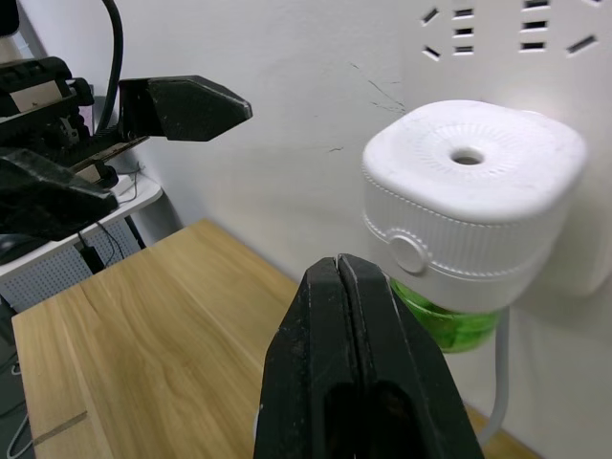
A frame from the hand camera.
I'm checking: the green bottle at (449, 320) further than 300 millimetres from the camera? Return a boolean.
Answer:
False
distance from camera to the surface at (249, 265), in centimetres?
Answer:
50.2 centimetres.
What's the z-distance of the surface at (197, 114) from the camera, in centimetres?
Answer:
16.2 centimetres.
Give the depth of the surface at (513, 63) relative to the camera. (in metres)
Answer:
0.125 metres.
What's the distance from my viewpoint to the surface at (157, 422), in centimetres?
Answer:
33.5 centimetres.
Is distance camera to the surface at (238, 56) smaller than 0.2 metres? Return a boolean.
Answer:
False
